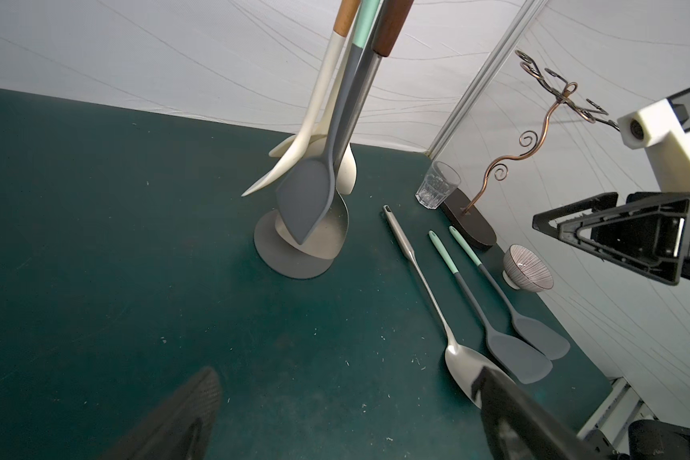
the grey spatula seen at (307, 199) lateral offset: Left 4.9 centimeters.
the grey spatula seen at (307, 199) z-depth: 32.2 centimeters.
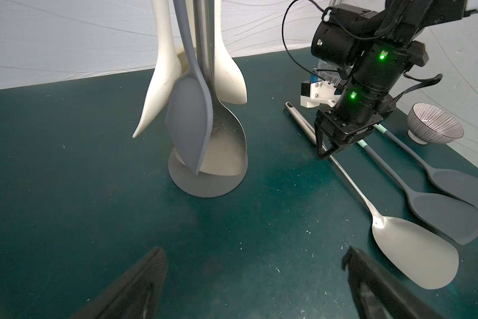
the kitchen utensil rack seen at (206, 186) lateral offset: Left 8.1 centimeters.
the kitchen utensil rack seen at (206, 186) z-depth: 30.5 centimeters.
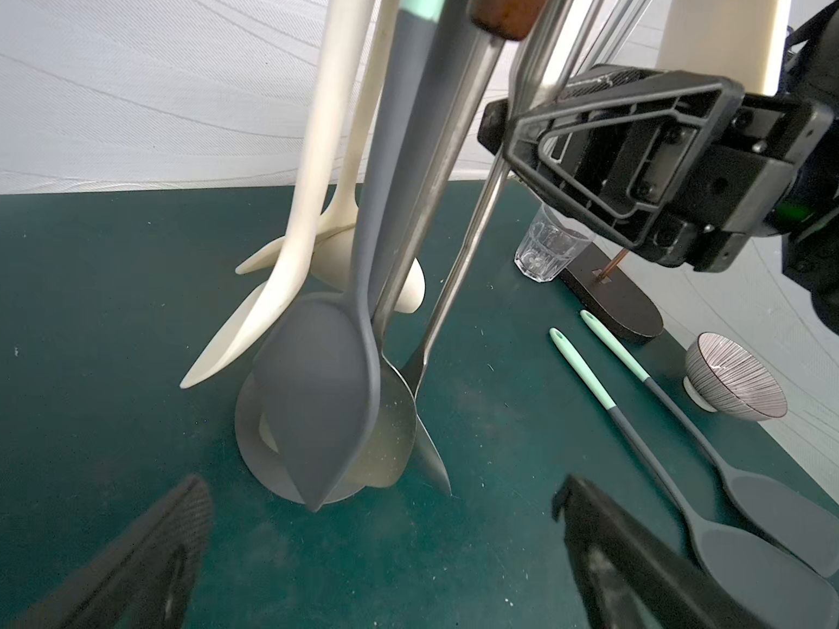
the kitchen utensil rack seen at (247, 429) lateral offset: Left 11.1 centimeters.
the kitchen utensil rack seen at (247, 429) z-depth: 29.2 centimeters.
